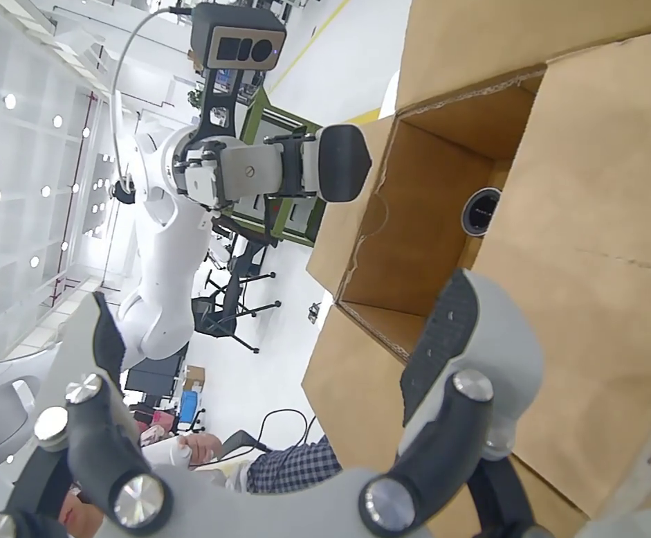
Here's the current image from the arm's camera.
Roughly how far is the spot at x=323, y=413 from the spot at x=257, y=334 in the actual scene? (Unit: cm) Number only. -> 269.0
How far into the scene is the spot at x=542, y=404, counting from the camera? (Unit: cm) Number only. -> 18.0
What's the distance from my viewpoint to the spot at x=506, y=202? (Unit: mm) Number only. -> 226
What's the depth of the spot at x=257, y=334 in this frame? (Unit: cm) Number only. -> 294.8
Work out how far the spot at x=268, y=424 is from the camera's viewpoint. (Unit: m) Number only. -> 2.277
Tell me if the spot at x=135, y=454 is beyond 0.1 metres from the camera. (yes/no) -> No
